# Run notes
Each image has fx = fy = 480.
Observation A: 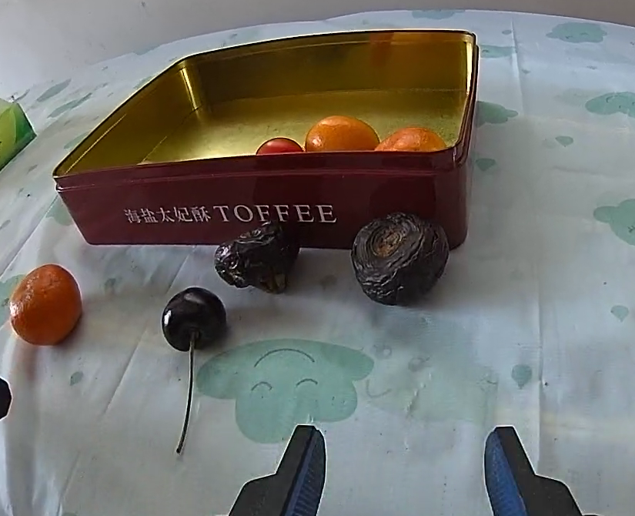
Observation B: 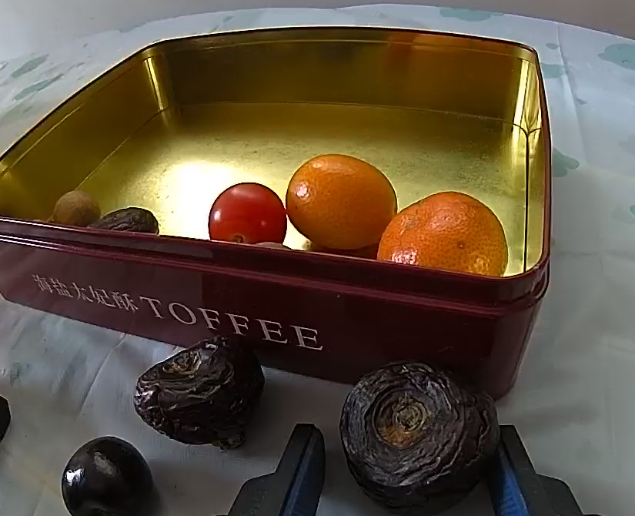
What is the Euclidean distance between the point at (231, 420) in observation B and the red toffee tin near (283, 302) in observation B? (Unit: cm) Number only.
3.3

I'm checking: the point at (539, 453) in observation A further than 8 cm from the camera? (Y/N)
Y

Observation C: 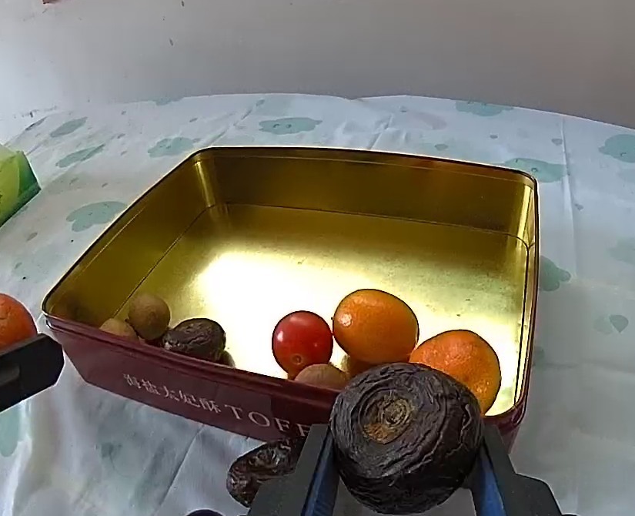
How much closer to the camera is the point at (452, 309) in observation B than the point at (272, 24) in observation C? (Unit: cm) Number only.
53.7

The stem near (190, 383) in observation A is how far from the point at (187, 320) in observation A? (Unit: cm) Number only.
2.5

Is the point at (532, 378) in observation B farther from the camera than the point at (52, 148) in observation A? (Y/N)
N

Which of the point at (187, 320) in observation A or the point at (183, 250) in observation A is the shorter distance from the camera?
point at (187, 320) in observation A

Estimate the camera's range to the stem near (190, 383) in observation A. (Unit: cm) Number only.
17.7

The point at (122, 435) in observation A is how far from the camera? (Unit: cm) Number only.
17.1

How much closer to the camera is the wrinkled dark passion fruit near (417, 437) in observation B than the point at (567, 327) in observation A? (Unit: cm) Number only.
6.4

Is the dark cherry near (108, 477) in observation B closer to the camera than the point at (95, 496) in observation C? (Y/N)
Y

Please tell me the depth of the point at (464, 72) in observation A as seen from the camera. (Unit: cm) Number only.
30.7

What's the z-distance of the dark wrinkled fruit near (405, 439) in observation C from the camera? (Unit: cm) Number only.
9.9

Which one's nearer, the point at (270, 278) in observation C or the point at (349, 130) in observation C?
point at (270, 278) in observation C

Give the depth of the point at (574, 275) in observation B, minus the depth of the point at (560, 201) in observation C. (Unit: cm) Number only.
-16.0

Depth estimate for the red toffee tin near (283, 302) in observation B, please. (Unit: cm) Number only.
12.0

